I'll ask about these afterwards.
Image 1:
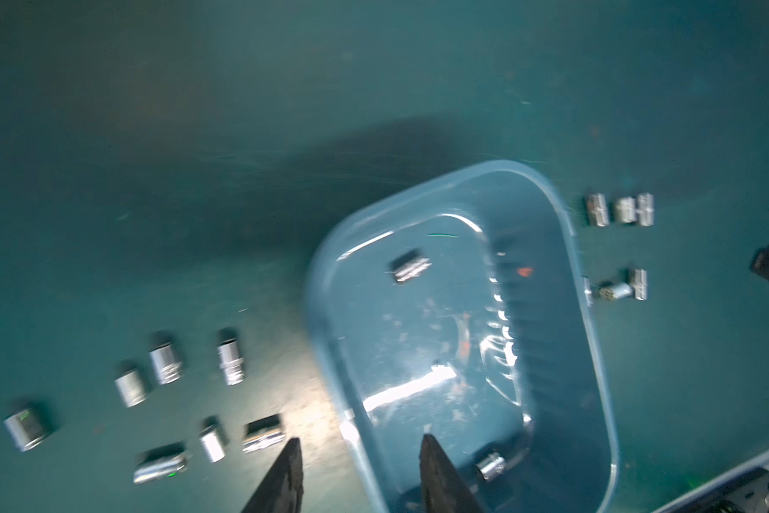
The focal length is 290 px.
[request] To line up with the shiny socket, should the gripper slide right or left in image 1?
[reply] Left
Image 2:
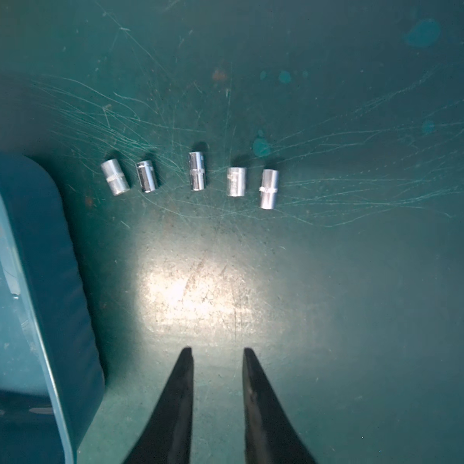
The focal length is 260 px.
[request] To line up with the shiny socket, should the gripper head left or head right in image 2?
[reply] Left
